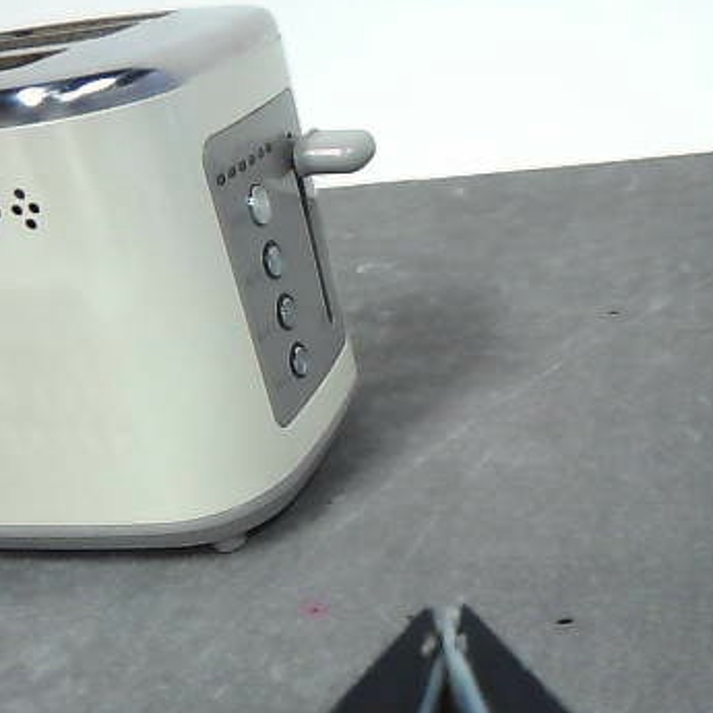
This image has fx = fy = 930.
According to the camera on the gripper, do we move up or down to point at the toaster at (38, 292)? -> Up.
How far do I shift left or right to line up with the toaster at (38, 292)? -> 13.2 cm to the left.
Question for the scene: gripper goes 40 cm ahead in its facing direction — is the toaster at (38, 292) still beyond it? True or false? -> False.
